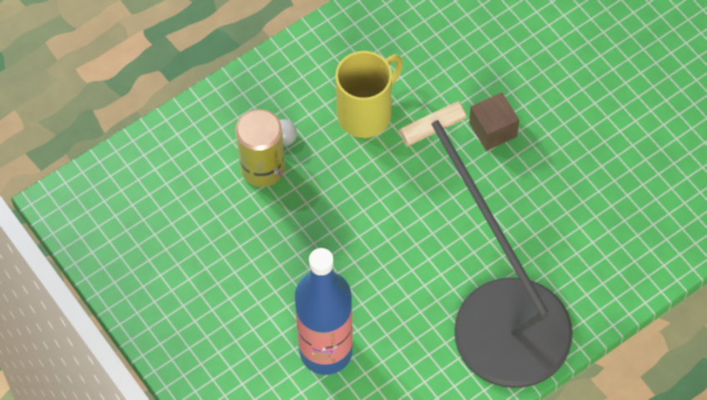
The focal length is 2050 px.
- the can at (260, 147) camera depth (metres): 2.91
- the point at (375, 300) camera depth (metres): 2.93
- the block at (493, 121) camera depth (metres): 3.00
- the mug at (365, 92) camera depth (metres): 3.08
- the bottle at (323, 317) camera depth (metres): 2.71
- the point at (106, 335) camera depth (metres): 3.67
